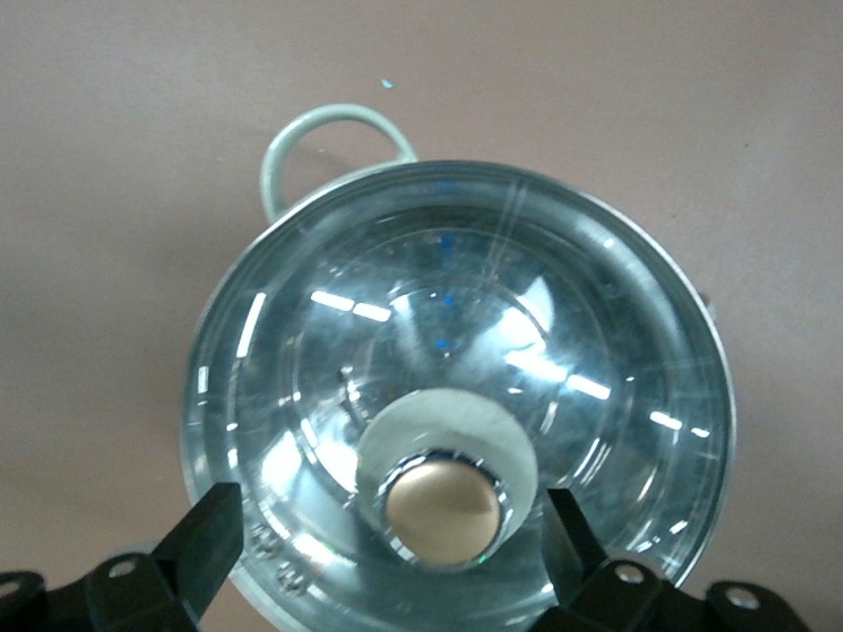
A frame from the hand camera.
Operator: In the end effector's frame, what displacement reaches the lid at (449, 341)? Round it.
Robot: Right 1 in, up 1 in and forward 6 in.
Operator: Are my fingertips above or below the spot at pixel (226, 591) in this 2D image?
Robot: Above.
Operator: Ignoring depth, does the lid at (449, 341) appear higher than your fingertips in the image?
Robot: Yes.
